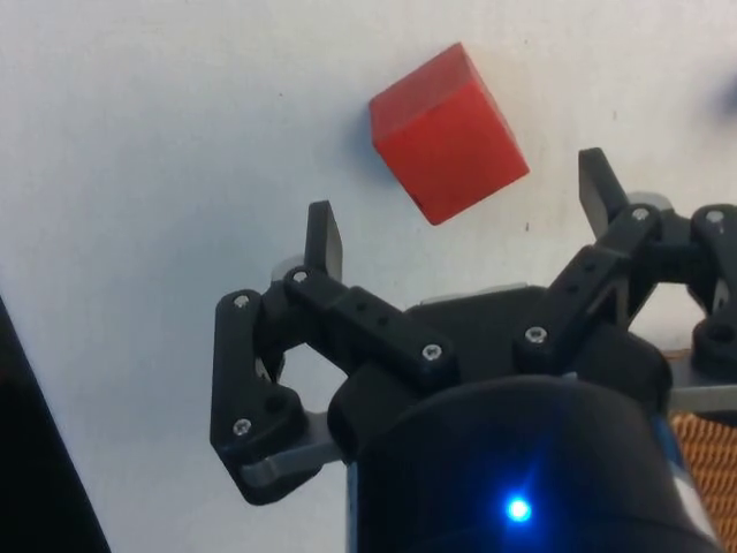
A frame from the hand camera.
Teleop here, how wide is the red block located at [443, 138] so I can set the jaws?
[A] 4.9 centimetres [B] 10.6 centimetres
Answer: [A] 4.9 centimetres
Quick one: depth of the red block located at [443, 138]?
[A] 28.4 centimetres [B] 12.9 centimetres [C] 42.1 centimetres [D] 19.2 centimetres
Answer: [A] 28.4 centimetres
